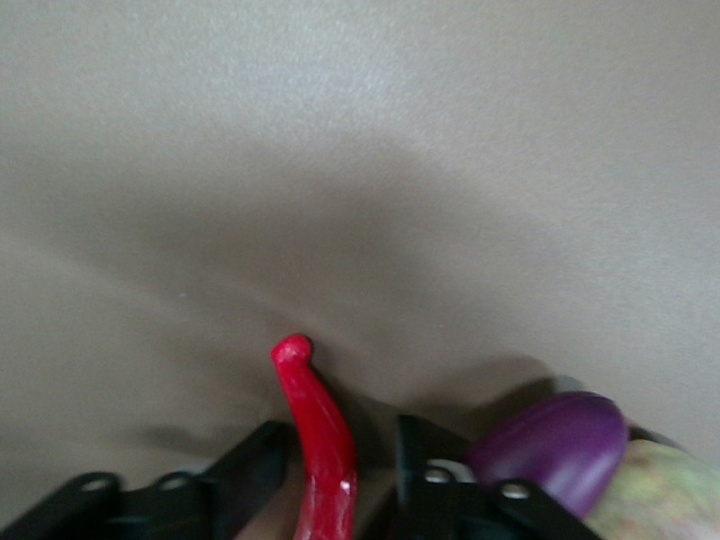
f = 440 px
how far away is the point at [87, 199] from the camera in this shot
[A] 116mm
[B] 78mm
[A]
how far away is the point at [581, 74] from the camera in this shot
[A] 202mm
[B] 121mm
[B]
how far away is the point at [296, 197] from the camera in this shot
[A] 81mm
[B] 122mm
[B]
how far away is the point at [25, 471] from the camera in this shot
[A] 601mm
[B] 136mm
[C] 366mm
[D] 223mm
[B]
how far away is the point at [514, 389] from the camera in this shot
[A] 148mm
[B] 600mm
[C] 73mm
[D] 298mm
[A]
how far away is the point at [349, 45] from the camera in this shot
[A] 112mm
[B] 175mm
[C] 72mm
[A]
